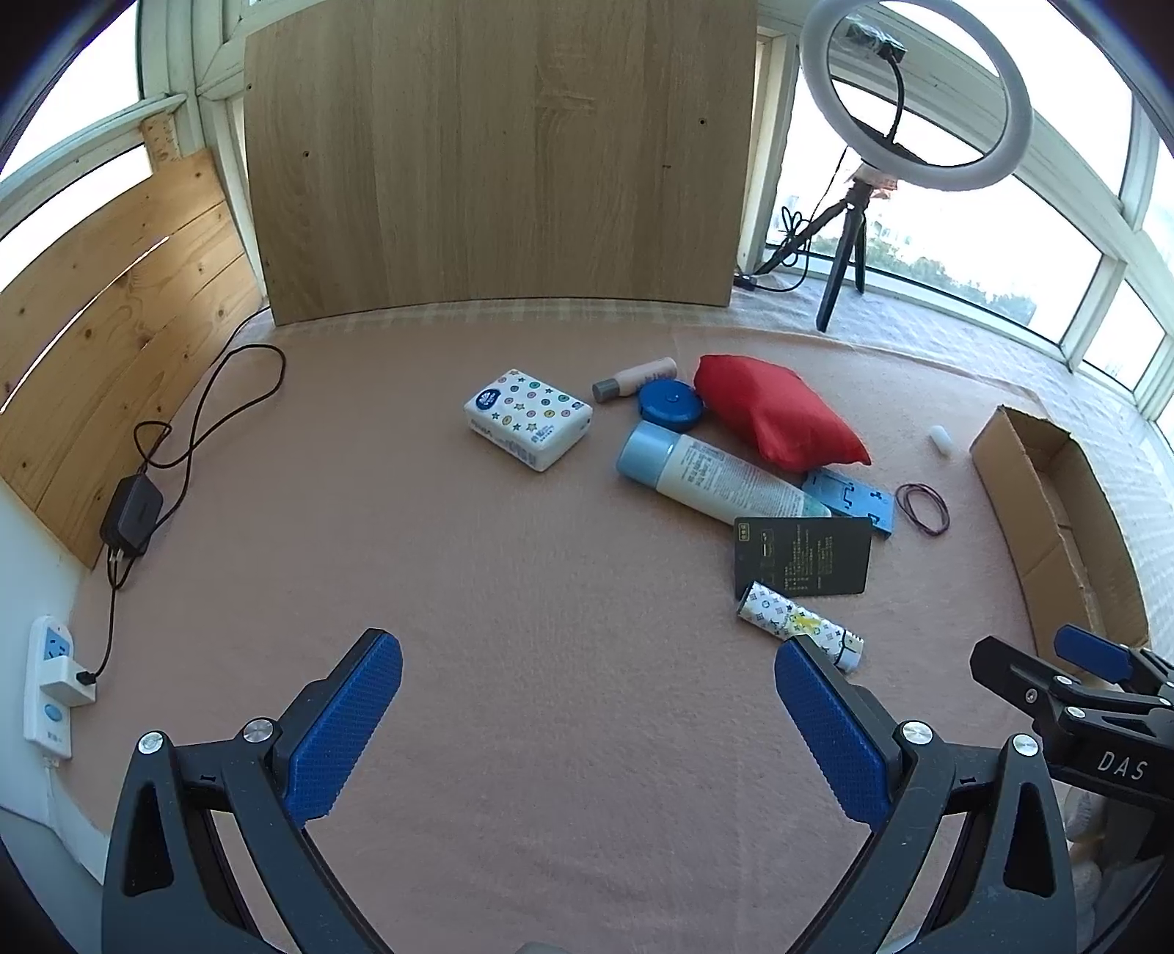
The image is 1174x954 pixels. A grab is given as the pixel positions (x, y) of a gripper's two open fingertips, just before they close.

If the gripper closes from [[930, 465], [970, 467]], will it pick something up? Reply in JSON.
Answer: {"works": false, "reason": "misses"}

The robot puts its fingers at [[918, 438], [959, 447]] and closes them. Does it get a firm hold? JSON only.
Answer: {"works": true}

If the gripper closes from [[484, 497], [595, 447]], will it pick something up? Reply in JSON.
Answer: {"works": false, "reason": "slips"}

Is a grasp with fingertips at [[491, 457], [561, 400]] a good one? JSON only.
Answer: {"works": true}

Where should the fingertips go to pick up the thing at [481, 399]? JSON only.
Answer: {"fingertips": [[462, 420], [569, 464]]}

